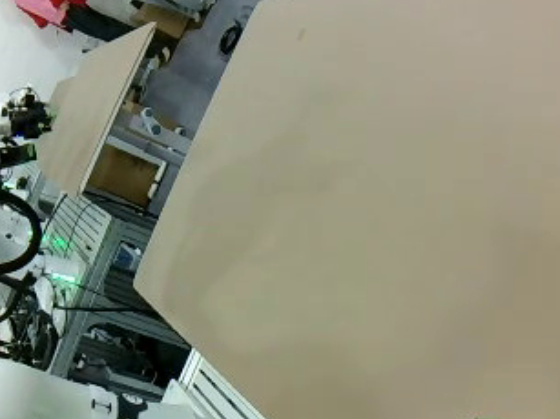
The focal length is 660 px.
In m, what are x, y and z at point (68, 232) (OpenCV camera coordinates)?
(-0.797, 0.079, 2.421)

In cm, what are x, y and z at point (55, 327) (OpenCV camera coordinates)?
(-73.1, 37.7, 205.7)

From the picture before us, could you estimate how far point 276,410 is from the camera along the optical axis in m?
0.689

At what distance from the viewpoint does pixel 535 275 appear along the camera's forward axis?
48.7 cm

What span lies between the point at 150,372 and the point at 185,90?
247.9 centimetres

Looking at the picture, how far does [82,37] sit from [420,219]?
514.3 cm

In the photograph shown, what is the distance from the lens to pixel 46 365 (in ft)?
6.609

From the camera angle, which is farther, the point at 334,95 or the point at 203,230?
the point at 203,230

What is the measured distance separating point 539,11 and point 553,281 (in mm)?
278

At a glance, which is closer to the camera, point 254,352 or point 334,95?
point 254,352

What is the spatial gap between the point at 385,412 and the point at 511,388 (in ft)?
0.436

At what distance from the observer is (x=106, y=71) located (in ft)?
7.535

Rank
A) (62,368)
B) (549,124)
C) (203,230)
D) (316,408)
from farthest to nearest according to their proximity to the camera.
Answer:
(62,368) > (203,230) > (316,408) > (549,124)

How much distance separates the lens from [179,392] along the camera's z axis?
46.44 inches

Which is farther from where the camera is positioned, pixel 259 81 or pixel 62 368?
pixel 62 368

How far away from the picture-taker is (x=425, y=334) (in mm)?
560

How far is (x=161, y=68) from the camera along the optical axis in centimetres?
534.4

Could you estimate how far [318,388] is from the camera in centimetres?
64.8

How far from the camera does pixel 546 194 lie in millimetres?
509

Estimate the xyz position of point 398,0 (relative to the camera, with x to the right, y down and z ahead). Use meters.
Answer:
(0.152, -0.267, 0.814)

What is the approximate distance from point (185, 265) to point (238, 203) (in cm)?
14.5

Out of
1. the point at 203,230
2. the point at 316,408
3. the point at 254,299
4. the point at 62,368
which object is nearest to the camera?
the point at 316,408

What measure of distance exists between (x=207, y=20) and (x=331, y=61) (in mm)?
4166
